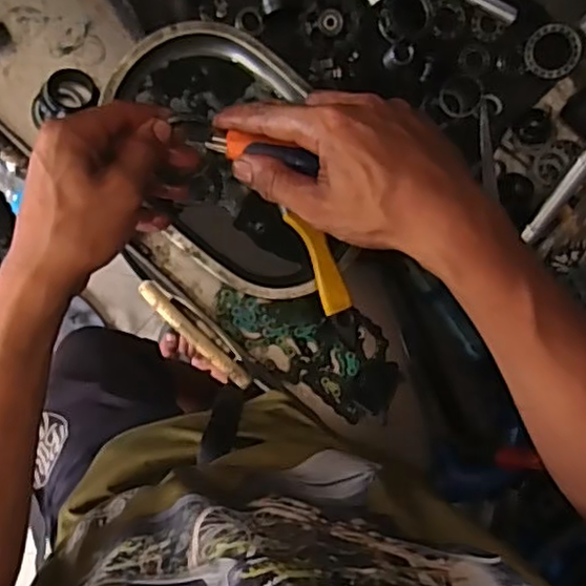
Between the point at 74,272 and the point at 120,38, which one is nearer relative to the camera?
the point at 74,272

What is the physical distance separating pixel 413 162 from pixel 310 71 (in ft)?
0.68

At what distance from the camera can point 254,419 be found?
546 mm

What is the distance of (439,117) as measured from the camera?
1.826ft

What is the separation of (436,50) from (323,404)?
0.979 feet

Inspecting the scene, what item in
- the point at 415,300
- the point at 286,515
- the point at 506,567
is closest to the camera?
the point at 506,567

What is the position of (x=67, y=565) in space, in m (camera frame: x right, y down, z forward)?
(-0.133, 0.160, 0.388)

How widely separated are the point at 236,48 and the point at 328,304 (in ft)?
0.67

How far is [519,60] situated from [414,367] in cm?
26.5

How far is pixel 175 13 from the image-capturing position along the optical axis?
1.706 ft

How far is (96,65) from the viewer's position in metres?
0.51

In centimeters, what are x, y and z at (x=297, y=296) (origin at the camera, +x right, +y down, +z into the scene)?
(0.4, 0.3, 51.8)

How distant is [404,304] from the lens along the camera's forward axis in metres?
0.55

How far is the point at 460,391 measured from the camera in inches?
21.49

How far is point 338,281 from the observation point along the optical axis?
50.8 cm

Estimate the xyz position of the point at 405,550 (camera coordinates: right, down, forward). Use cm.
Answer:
(5.7, 13.0, 33.5)

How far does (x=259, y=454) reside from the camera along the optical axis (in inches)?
19.00

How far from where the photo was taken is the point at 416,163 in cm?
36.7

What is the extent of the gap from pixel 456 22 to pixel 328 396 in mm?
320

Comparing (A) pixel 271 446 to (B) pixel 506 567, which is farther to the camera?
(A) pixel 271 446

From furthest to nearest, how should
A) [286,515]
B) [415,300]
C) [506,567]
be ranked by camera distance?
1. [415,300]
2. [286,515]
3. [506,567]

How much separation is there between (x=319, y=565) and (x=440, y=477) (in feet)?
0.90

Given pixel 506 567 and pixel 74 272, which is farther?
pixel 74 272
